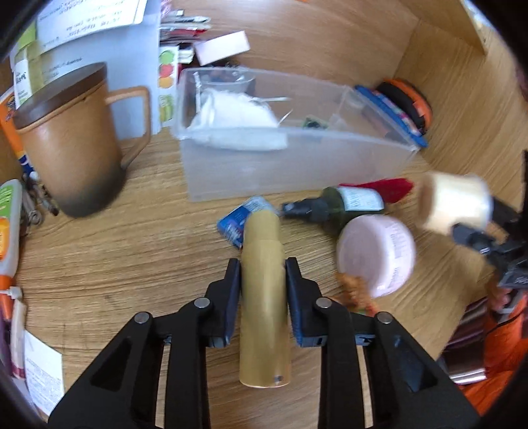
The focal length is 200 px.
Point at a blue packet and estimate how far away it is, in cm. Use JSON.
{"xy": [238, 221], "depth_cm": 16.0}
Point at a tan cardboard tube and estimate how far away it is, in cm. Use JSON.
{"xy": [264, 297], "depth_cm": 9.4}
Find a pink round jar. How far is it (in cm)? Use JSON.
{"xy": [376, 254], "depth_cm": 11.2}
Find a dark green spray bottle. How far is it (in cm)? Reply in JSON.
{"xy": [340, 204], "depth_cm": 15.2}
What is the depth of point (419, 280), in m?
0.17
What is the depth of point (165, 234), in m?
0.15
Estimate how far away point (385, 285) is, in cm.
10.5
